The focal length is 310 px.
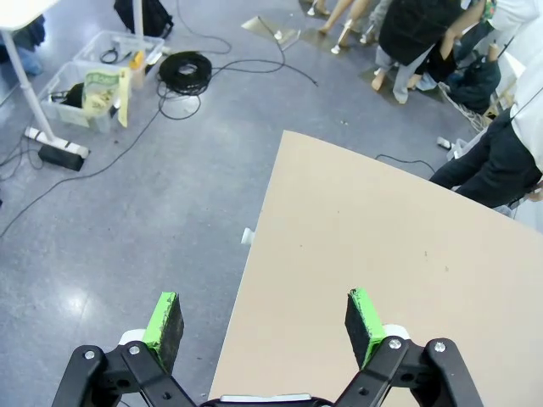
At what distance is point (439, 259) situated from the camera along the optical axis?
0.512 metres

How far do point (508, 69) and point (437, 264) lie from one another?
93.03 inches

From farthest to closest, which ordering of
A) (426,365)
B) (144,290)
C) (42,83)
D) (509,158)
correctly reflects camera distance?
(42,83) → (144,290) → (509,158) → (426,365)

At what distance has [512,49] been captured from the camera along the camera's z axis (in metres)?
1.691

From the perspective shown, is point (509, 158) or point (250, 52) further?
point (250, 52)

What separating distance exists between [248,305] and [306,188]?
21.7 centimetres

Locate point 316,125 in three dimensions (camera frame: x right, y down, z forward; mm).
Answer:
(252, -462, 1684)

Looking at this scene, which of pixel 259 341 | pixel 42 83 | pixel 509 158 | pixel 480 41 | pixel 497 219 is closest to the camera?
pixel 259 341

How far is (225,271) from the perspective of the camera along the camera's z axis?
125.2cm

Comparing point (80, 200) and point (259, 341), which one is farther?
point (80, 200)

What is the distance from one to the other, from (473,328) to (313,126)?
139.7 centimetres

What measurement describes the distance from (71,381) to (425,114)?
2.344 meters

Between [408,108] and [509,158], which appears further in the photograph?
[408,108]

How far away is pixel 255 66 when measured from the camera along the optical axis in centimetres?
179.9

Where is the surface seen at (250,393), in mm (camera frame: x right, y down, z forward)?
(-28, 256, 372)

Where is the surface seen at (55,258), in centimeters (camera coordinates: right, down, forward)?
(-94.8, 22.1, 111.4)

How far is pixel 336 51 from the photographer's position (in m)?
2.049

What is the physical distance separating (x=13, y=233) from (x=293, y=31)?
222.7cm

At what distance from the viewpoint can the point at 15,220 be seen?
1.127 meters

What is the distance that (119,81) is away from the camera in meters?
1.306

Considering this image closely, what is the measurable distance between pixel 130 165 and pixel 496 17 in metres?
2.645

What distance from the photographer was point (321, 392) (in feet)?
1.277

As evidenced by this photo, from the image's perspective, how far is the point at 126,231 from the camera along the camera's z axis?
123.3 cm
